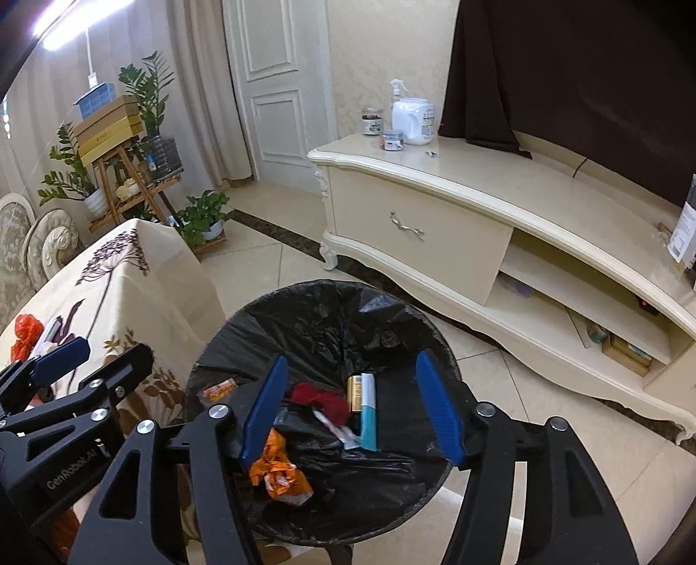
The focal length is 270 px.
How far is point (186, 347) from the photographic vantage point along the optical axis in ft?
1.037

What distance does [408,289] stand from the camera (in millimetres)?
878

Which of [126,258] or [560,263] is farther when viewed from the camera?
[560,263]

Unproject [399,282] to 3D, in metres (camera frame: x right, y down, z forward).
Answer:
(0.164, -0.033, 0.893)

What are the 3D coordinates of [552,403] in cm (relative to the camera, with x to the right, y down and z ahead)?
(66.4, 36.9, 63.7)

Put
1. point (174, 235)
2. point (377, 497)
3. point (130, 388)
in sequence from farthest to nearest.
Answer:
1. point (174, 235)
2. point (377, 497)
3. point (130, 388)

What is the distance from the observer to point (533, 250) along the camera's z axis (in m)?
0.628

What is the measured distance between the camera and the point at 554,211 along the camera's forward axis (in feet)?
1.542

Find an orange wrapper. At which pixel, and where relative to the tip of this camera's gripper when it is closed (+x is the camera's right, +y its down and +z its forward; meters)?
(279,470), offset (-0.068, 0.128, 0.072)

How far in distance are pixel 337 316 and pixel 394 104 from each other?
29.70 inches

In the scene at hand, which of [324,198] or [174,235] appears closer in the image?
[174,235]

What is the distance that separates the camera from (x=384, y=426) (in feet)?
0.828

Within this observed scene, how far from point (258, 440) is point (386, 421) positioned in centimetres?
21.5

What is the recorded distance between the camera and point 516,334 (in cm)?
65.7

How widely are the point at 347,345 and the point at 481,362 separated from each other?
25.94 inches

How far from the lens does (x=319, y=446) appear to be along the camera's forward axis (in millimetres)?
241

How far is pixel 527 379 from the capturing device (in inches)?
28.28

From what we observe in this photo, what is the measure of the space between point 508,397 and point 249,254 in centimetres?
128.0

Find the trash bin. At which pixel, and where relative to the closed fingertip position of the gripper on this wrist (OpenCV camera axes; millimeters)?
(322, 304), offset (-34, -21, 185)

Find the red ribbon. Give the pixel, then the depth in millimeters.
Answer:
[320, 398], 264 millimeters

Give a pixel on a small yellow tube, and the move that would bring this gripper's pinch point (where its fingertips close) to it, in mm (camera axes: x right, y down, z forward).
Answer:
(355,391), offset (4, 78, 164)
